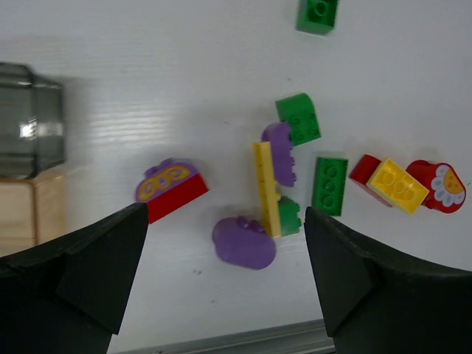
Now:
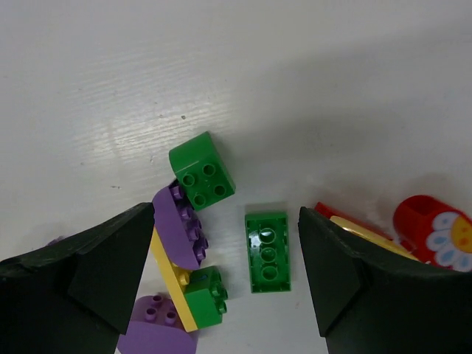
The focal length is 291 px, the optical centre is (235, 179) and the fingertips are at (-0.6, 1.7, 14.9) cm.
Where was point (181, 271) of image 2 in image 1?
[278, 189]
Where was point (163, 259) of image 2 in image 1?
[270, 177]
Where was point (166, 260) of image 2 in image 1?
[272, 178]
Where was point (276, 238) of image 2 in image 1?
[337, 175]
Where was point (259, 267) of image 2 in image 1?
[322, 196]
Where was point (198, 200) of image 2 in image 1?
[299, 136]
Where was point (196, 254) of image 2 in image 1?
[292, 176]
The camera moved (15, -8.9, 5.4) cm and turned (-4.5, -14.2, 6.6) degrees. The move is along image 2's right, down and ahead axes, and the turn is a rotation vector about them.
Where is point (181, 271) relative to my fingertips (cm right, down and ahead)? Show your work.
Same point in image 1: (278, 189)
Lens distortion: small
Corrected for the turn = (278, 189) rotated by (4.5, 14.2, -6.6) degrees = (356, 156)
Parallax in x = 356 - 181 = 175 px
Pixels from centre = 356 - 235 = 121 px
Depth = (focal length * move right - pixels from centre * move ahead) / parallax = (291 * 15 - 121 * 5.4) / 175 = (4365 - 653.4) / 175 = 3711.6 / 175 = 21.2 cm
Right of the camera = (x - centre x) * depth / focal length = (181 - 235) * 21.2 / 291 = -3.9 cm
Down from the camera = (y - centre y) * depth / focal length = (271 - 179) * 21.2 / 291 = 6.7 cm
Offset = (right, down, depth) - fingertips = (-3.9, 6.7, 21.2) - (-0.6, 1.7, 14.9) = (-3.3, 5.0, 6.3) cm
Between the fingers? no
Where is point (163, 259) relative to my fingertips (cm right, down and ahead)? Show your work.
Same point in image 1: (270, 177)
Lens distortion: small
Corrected for the turn = (270, 177) rotated by (4.5, 14.2, -6.6) degrees = (345, 144)
Parallax in x = 345 - 163 = 182 px
Pixels from centre = 345 - 235 = 110 px
Depth = (focal length * move right - pixels from centre * move ahead) / parallax = (291 * 15 - 110 * 5.4) / 182 = (4365 - 594) / 182 = 3771 / 182 = 20.7 cm
Right of the camera = (x - centre x) * depth / focal length = (163 - 235) * 20.7 / 291 = -5.1 cm
Down from the camera = (y - centre y) * depth / focal length = (259 - 179) * 20.7 / 291 = 5.7 cm
Offset = (right, down, depth) - fingertips = (-5.1, 5.7, 20.7) - (-0.6, 1.7, 14.9) = (-4.5, 4.0, 5.8) cm
Between the fingers? no
